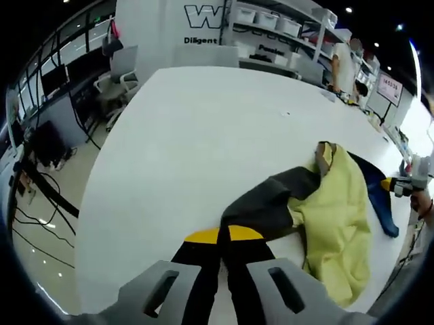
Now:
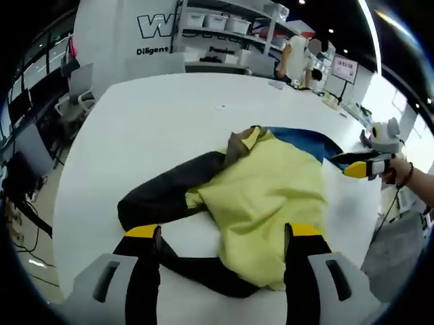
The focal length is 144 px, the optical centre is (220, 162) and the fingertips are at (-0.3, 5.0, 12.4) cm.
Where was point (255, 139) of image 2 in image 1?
[331, 156]
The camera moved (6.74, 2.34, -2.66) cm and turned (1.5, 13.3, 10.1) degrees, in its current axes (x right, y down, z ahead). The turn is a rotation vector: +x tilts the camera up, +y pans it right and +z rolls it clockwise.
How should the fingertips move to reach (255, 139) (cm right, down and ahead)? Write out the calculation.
Match in image 1: (331, 156)
Lens distortion: too large to triangulate
Depth by eye ≈ 30.9 cm
Right of the camera ≈ 7.9 cm
Down from the camera ≈ -5.2 cm
Offset = (right, down, depth) - fingertips = (7.9, -5.2, 30.9) - (-0.3, 5.0, 12.4) = (8.2, -10.2, 18.5) cm
Would the fingertips close on that exact spot? no
